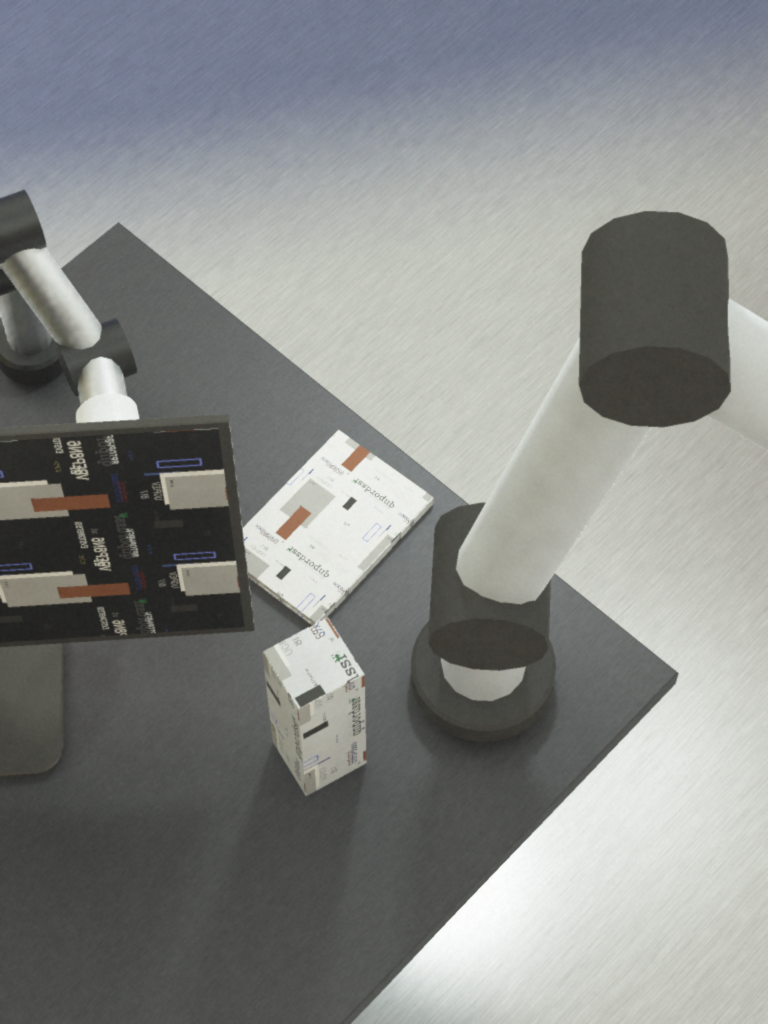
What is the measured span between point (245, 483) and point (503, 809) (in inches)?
17.63

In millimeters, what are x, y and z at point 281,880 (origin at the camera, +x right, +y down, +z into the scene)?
(-98, 351, 2023)

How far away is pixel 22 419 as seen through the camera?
227.3 cm

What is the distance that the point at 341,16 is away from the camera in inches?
144.30

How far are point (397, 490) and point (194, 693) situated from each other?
30.3 centimetres

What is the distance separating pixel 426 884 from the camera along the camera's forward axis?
2021mm

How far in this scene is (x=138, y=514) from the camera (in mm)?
1799

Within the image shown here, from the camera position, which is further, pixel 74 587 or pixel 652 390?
pixel 74 587

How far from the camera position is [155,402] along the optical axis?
2.284m

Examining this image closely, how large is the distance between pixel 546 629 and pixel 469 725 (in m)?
0.190

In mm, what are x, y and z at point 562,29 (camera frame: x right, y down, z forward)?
(306, -828, 3651)

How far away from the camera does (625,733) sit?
83.27 inches

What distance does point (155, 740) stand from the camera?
2.093m

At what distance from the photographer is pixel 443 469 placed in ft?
10.585

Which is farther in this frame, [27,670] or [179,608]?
[27,670]

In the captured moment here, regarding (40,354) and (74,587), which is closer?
(74,587)

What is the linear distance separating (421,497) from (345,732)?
1.062 ft

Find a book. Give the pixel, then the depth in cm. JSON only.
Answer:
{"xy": [330, 527], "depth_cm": 219.4}
